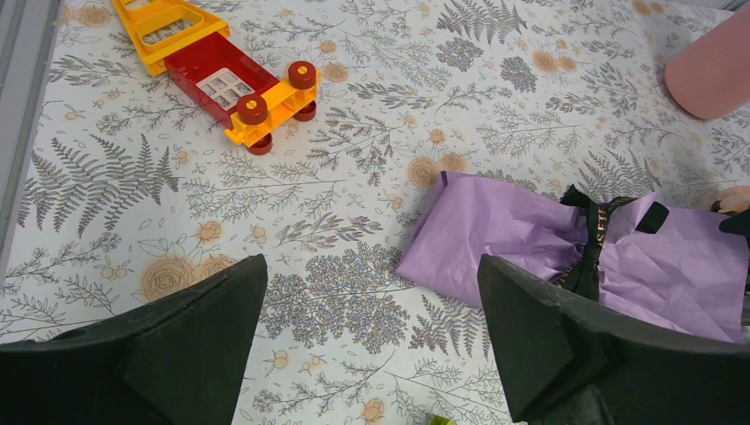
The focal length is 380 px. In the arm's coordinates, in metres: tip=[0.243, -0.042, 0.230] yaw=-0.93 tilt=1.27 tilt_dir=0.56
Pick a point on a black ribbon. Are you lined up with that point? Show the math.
Black ribbon: at (579, 279)
Going straight down, the gripper lands at: (314, 325)
Gap right in the picture: about 0.243 m
Gap up in the picture: about 0.041 m
Picture right, in the arm's axes = (cos(yaw), sin(yaw)) = (cos(-0.93), sin(-0.93)) = (0.598, -0.802)
Picture up, in the arm's axes = (-sin(yaw), cos(yaw)) = (0.802, 0.598)
Move = gap right * picture right + gap up * picture up = 0.243 * (0.598, -0.802) + 0.041 * (0.802, 0.598) = (0.178, -0.170) m
Target = tip + move = (0.243, -0.042) + (0.178, -0.170) = (0.421, -0.212) m
Distance to move = sqrt(0.178^2 + (-0.170)^2) = 0.246 m
Lined up (within 0.02 m)? 0.246 >= 0.02, so no
